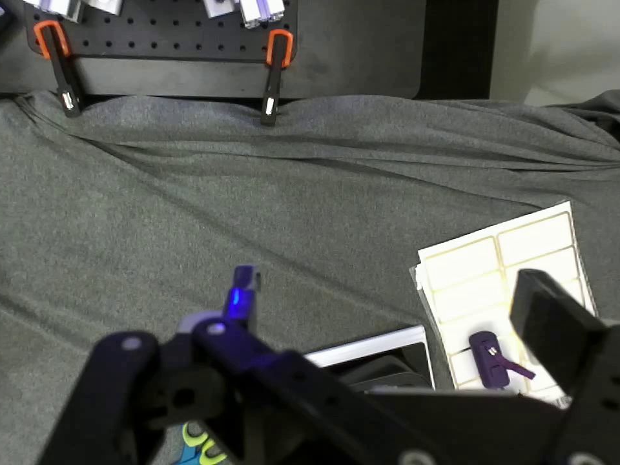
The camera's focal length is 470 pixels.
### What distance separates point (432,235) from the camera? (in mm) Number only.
657

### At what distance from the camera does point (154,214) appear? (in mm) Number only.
602

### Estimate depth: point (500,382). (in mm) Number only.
685

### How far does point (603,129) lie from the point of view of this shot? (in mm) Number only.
646

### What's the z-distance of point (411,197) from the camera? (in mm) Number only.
640

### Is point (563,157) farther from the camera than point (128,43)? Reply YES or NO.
YES

